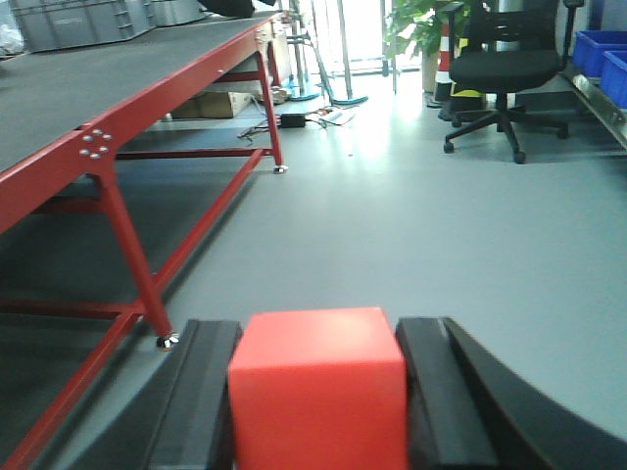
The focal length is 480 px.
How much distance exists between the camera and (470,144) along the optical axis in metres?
2.640

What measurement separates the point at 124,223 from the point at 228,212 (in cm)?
98.1

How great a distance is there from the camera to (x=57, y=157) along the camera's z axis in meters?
1.094

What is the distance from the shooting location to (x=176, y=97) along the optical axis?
1601mm

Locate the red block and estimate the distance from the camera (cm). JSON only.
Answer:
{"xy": [318, 405], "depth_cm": 9.1}

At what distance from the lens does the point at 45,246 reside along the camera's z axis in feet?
7.556

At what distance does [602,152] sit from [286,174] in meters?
1.563

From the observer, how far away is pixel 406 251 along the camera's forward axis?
6.114ft

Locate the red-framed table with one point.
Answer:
[119,147]

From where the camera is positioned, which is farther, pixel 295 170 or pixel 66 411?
pixel 295 170

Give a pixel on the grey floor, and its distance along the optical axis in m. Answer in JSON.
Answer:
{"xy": [411, 225], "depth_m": 2.014}

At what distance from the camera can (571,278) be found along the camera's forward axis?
1.612m

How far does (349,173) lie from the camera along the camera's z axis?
8.294 ft

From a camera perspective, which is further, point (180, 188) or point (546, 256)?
point (180, 188)

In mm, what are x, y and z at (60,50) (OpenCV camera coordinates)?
(-1295, -846, 2476)

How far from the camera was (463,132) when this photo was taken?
258.1cm

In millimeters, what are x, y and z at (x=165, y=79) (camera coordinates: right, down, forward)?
(-481, -440, 1559)

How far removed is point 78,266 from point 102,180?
0.999 m

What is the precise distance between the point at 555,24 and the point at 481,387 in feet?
9.506

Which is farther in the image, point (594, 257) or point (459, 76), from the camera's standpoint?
point (459, 76)
